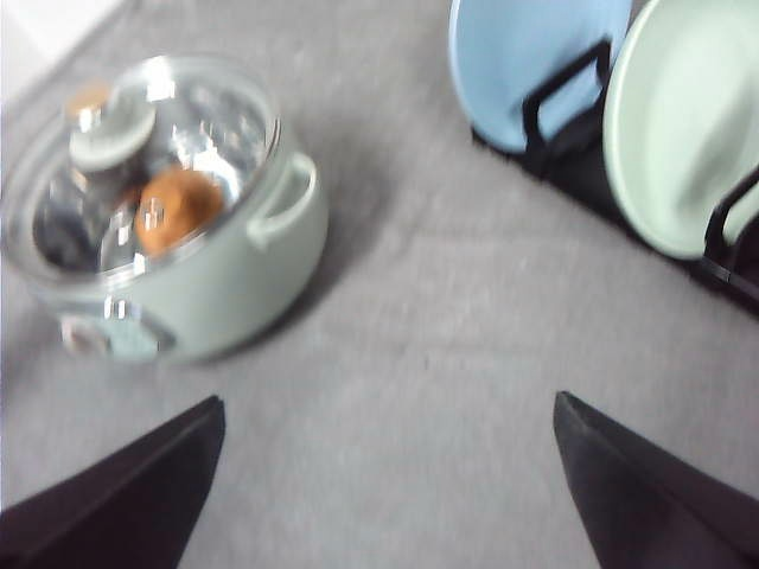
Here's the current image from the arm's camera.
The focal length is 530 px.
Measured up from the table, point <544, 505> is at 0.0 centimeters.
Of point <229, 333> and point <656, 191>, point <229, 333> is lower.
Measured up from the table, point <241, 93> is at 12.8 centimeters.
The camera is 39.2 centimeters above the table.
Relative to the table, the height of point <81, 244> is 7.3 centimeters.
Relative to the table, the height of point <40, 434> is 0.0 centimeters.
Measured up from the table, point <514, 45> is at 9.5 centimeters.
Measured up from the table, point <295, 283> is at 4.0 centimeters.
